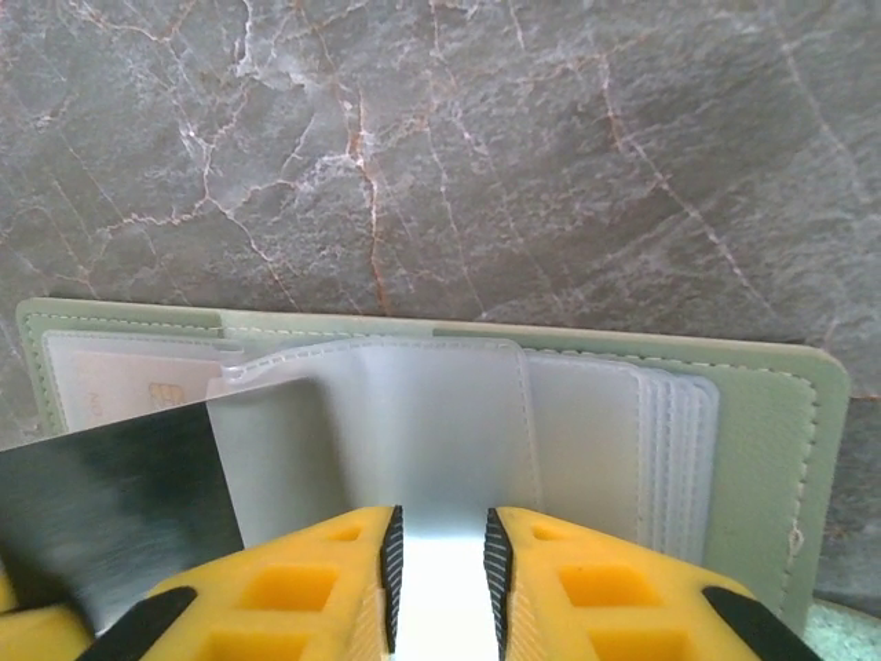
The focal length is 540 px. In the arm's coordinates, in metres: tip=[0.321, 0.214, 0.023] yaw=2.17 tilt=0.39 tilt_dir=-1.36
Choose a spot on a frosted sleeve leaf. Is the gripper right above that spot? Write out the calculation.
Frosted sleeve leaf: pixel (413, 427)
Going straight down, the gripper lands at: (450, 523)
Error right in the picture ≈ -0.007 m
Error up in the picture ≈ 0.018 m
Picture right, in the arm's axes = (cos(yaw), sin(yaw)) = (cos(2.17), sin(2.17)) = (-0.564, 0.826)
Picture up, in the arm's axes = (-sin(yaw), cos(yaw)) = (-0.826, -0.564)
Move = error right × picture right + error up × picture up = -0.007 × (-0.564, 0.826) + 0.018 × (-0.826, -0.564) = (-0.011, -0.016) m
Goal = tip + move = (0.321, 0.214) + (-0.011, -0.016) = (0.310, 0.198) m
Distance to move = √((-0.011)² + (-0.016)²) = 0.019 m
Lined up (within 0.02 m)? 0.019 < 0.02, so yes
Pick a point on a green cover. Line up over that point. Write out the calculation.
Green cover: pixel (757, 456)
Going straight down, the gripper lands at: (450, 523)
Error right in the picture ≈ 0.046 m
Error up in the picture ≈ 0.019 m
Picture right, in the arm's axes = (cos(yaw), sin(yaw)) = (cos(2.17), sin(2.17)) = (-0.564, 0.826)
Picture up, in the arm's axes = (-sin(yaw), cos(yaw)) = (-0.826, -0.564)
Move = error right × picture right + error up × picture up = 0.046 × (-0.564, 0.826) + 0.019 × (-0.826, -0.564) = (-0.042, 0.027) m
Goal = tip + move = (0.321, 0.214) + (-0.042, 0.027) = (0.279, 0.241) m
Distance to move = √((-0.042)² + 0.027²) = 0.050 m
Lined up already (within 0.02 m)? 0.050 ≥ 0.02, so no
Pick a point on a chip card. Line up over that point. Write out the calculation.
Chip card: pixel (124, 393)
Going straight down, the gripper lands at: (450, 523)
Error right in the picture ≈ -0.076 m
Error up in the picture ≈ 0.013 m
Picture right, in the arm's axes = (cos(yaw), sin(yaw)) = (cos(2.17), sin(2.17)) = (-0.564, 0.826)
Picture up, in the arm's axes = (-sin(yaw), cos(yaw)) = (-0.826, -0.564)
Move = error right × picture right + error up × picture up = -0.076 × (-0.564, 0.826) + 0.013 × (-0.826, -0.564) = (0.032, -0.070) m
Goal = tip + move = (0.321, 0.214) + (0.032, -0.070) = (0.353, 0.144) m
Distance to move = √(0.032² + (-0.070)²) = 0.077 m
Lined up already (within 0.02 m)? 0.077 ≥ 0.02, so no
